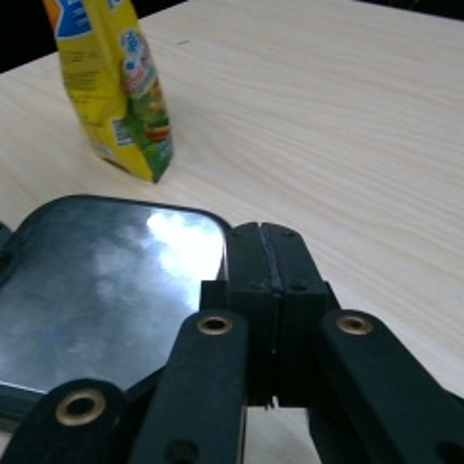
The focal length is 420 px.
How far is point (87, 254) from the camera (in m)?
0.112
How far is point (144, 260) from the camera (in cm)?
10.8
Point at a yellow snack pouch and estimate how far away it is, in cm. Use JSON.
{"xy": [105, 60], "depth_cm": 23.8}
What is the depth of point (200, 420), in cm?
5.1
